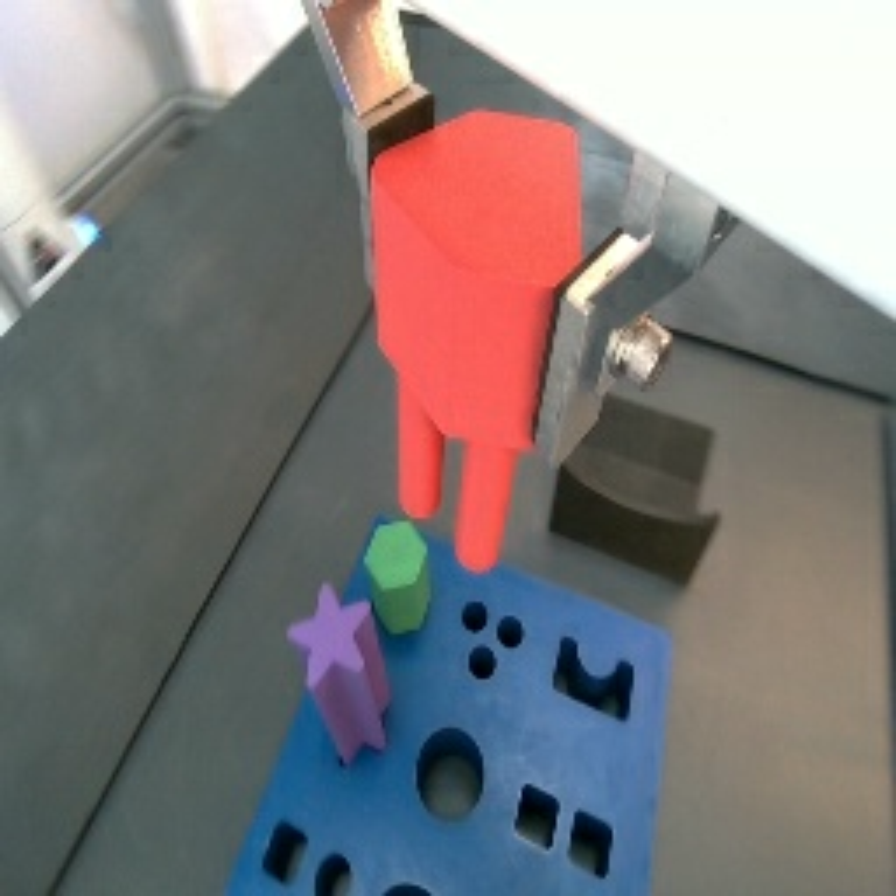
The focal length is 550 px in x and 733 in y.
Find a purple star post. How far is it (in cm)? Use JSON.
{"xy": [348, 680], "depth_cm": 28.9}
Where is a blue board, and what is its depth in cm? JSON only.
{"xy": [537, 698], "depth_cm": 36.5}
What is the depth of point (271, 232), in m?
0.55
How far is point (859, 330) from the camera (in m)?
0.53
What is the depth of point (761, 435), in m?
0.52
